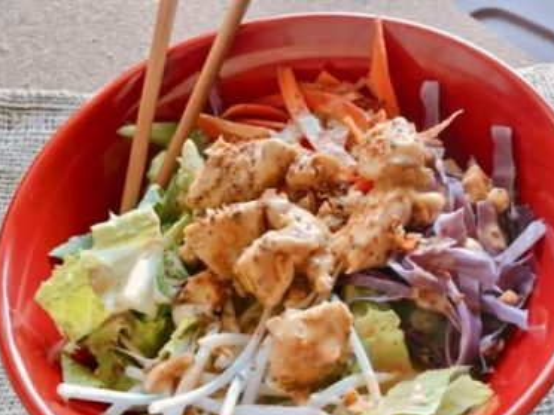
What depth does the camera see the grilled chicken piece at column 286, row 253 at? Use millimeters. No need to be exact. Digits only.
436

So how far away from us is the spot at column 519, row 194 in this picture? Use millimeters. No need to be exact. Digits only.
480

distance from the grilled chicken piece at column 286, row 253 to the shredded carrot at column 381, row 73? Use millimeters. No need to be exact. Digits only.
92

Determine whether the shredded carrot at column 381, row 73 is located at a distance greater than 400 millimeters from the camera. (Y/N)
Y

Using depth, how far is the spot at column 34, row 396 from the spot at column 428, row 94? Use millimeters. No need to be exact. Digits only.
163

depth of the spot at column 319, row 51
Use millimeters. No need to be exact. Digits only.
510

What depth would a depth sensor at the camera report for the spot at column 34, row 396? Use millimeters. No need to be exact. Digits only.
434

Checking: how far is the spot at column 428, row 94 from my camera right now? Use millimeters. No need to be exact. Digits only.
499

